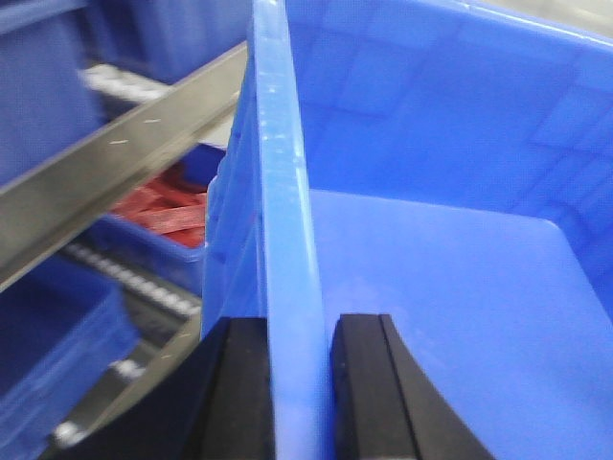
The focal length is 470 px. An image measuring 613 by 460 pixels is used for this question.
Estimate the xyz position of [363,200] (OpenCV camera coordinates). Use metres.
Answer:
(0.054, -0.006, 0.377)

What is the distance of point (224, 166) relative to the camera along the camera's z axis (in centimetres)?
27.4

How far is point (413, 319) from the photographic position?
0.314m

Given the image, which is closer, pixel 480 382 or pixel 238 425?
pixel 238 425

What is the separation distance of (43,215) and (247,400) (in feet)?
1.504

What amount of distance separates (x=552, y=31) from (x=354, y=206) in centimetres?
17.4

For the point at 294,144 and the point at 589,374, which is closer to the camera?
the point at 294,144

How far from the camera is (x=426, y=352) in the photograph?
1.009 feet

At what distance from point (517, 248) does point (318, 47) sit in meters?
0.249

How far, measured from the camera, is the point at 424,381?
8.4cm

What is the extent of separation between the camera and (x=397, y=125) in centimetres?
32.1

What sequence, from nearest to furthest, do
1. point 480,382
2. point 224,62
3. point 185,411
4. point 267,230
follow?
point 185,411, point 267,230, point 480,382, point 224,62

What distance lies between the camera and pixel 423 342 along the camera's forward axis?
0.309m

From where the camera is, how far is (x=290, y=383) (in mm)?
91

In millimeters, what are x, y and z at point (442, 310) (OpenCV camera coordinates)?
(103, 72, 332)

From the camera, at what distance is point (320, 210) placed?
357mm

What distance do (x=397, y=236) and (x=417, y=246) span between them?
0.017 m

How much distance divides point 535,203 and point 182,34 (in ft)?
1.541

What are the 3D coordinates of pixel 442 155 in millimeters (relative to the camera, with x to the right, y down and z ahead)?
(103, -37, 333)

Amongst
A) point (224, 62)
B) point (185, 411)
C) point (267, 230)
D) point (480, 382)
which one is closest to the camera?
point (185, 411)

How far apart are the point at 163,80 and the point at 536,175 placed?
0.487 meters

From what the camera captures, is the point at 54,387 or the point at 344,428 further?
the point at 54,387

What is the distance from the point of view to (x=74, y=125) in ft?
1.637
